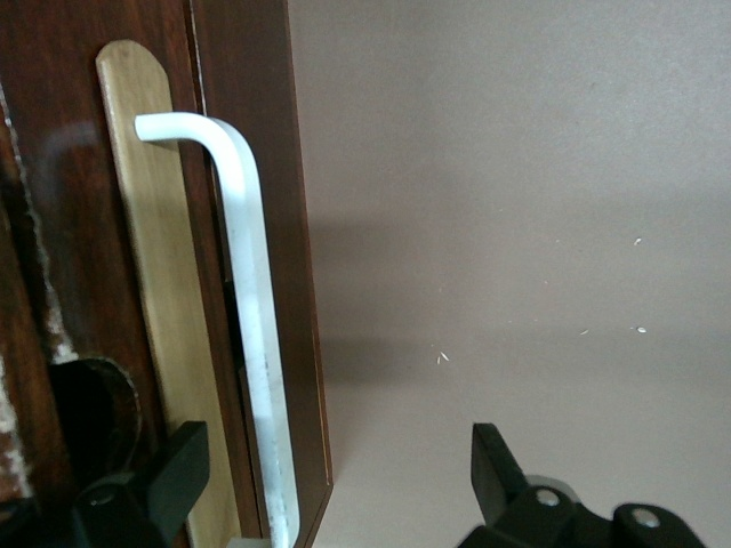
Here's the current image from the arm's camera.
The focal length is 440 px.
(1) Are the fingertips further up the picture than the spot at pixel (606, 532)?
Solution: Yes.
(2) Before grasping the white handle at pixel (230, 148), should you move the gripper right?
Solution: No.
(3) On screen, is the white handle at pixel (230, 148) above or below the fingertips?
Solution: Above.
